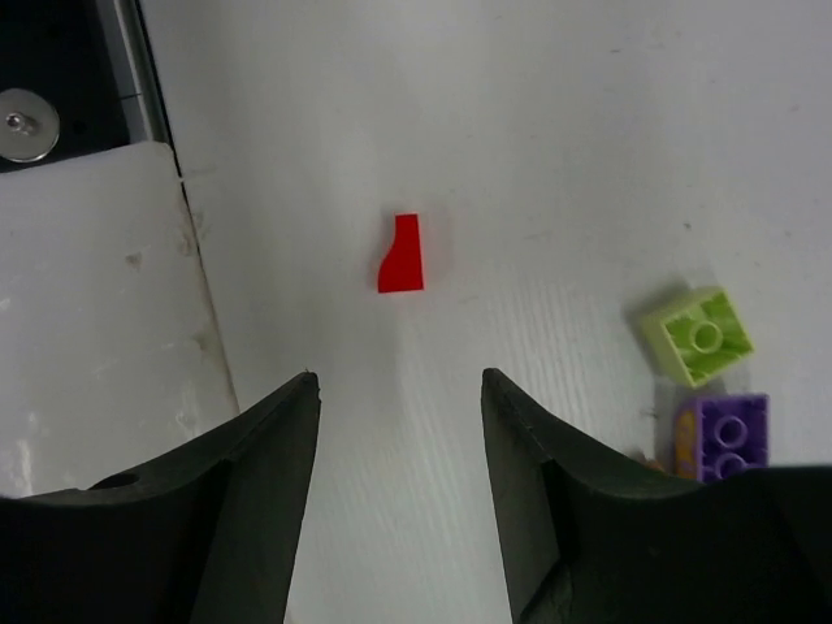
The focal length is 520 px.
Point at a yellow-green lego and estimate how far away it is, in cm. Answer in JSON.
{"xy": [697, 337], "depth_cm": 21.6}
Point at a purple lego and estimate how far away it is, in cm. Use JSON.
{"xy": [720, 429], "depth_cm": 21.6}
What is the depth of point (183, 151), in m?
0.219
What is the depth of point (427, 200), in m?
0.225
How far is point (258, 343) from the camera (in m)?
0.224
